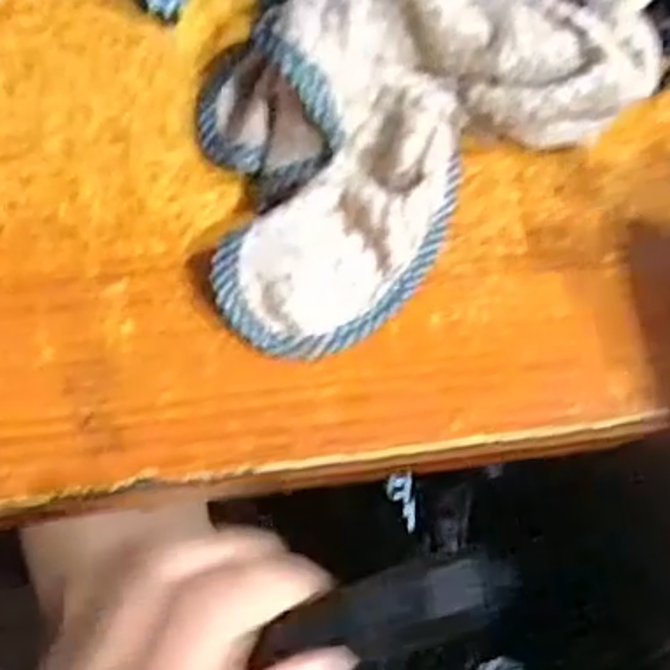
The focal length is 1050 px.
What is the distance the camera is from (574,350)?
0.327 metres

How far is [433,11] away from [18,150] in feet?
0.475

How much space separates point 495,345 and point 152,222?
0.387ft

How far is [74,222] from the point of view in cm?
34.2

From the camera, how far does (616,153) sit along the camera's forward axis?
347 millimetres

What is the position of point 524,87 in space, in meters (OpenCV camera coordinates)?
(0.060, -0.078, 0.329)

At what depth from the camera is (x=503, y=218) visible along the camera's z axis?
1.117 ft

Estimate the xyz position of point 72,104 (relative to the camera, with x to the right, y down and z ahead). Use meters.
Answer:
(-0.089, -0.079, 0.355)

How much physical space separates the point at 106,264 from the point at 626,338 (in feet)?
0.548

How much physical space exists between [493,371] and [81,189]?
0.147 meters

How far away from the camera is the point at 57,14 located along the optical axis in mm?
365

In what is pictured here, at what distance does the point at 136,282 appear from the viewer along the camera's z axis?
336mm

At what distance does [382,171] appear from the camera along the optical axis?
33.9 centimetres

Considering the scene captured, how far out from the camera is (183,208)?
13.50 inches

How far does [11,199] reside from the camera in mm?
344

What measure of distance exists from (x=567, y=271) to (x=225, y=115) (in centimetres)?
12.3

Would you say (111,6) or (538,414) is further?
(111,6)

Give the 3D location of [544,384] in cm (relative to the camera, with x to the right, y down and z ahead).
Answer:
(6.5, 1.5, 32.4)

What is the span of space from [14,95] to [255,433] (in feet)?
0.478
